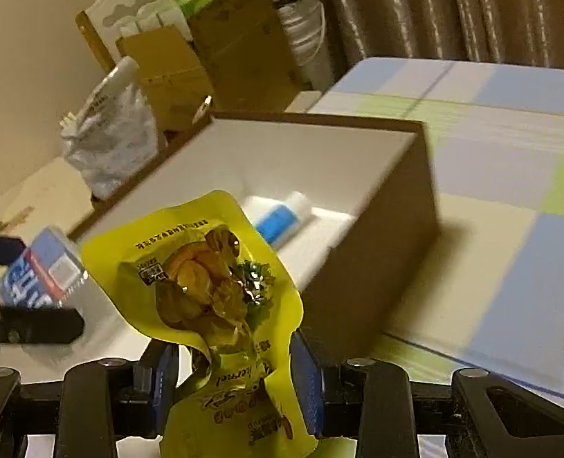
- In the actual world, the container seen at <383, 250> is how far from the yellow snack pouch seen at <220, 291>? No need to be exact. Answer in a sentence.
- The estimated distance from the yellow snack pouch seen at <220, 291> to the container seen at <383, 250> is 0.25 metres.
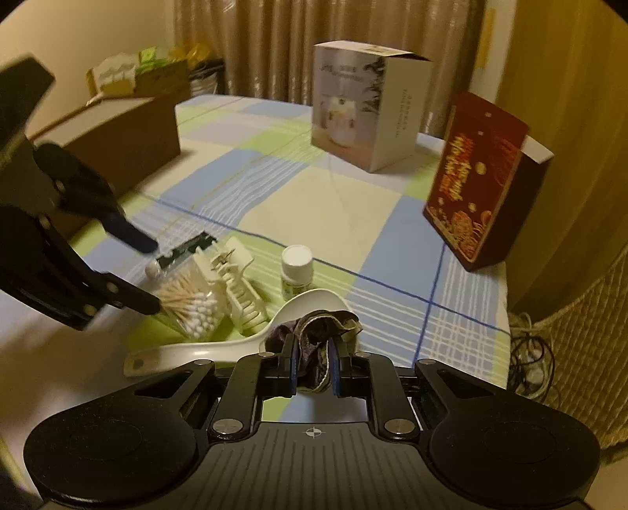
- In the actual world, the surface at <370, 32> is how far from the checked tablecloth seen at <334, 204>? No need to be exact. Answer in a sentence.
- The estimated distance from the checked tablecloth seen at <334, 204> to the surface at <370, 32> is 1.26 metres.
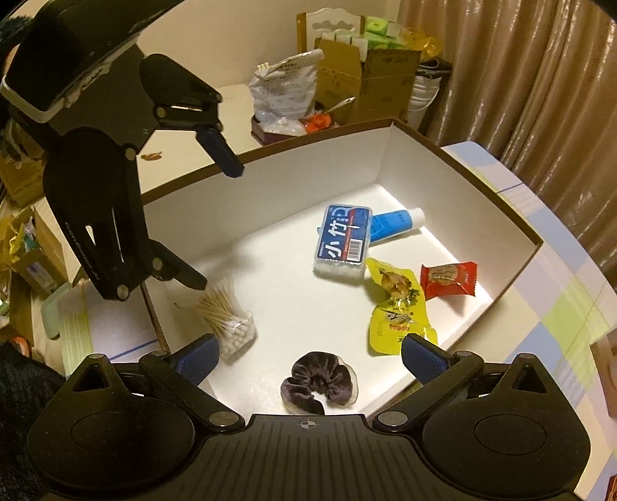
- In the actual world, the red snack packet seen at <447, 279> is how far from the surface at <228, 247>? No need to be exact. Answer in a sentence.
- The estimated distance from the surface at <228, 247> to the red snack packet seen at <447, 279> is 0.25 metres.
